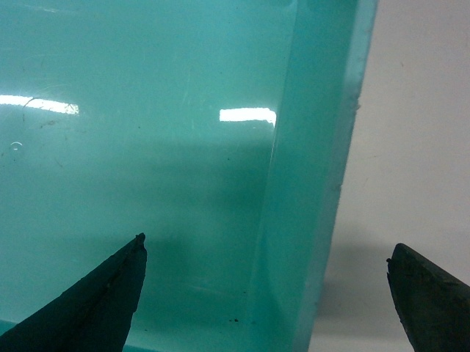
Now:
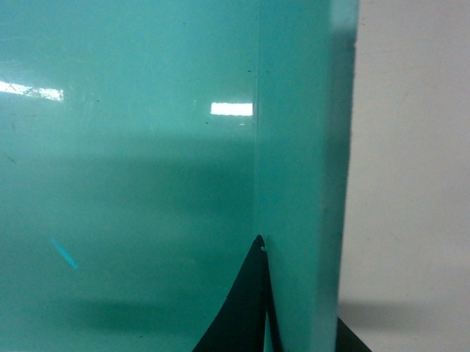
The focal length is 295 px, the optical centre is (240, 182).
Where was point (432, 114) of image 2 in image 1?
[396, 203]
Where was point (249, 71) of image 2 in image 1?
[231, 171]
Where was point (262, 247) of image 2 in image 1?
on the gripper
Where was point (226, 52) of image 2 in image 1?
[211, 156]
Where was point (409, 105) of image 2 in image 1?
[375, 196]
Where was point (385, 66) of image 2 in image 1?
[352, 163]
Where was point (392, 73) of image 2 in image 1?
[358, 169]
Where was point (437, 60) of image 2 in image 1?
[398, 157]
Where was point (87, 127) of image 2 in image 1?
[98, 220]
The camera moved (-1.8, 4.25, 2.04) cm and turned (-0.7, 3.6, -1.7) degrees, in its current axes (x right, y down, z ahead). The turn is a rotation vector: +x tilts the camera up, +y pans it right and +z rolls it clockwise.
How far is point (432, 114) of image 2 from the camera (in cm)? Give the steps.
Match in image 1: (396, 203)
Lens distortion: small
Corrected for the turn = (396, 203) rotated by (0.7, -3.6, 1.7) degrees = (372, 203)
Shift in y = 203 - 114 = 89 px
Pixels from centre = 203 - 182 = 21 px
Depth = (focal length * move down - pixels from centre * move ahead) / shift = (295 * 4.25 - 21 * 2.04) / 89 = (1253.75 - 42.84) / 89 = 1210.91 / 89 = 13.6 cm
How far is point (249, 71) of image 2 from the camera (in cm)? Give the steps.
Match in image 1: (231, 171)
Lens distortion: small
Corrected for the turn = (231, 171) rotated by (0.7, -3.6, 1.7) degrees = (213, 167)
Shift in y = 167 - 71 = 96 px
Pixels from centre = 167 - 182 = -15 px
Depth = (focal length * move down - pixels from centre * move ahead) / shift = (295 * 4.25 - (-15) * 2.04) / 96 = (1253.75 - (-30.6)) / 96 = 1284.35 / 96 = 13.4 cm
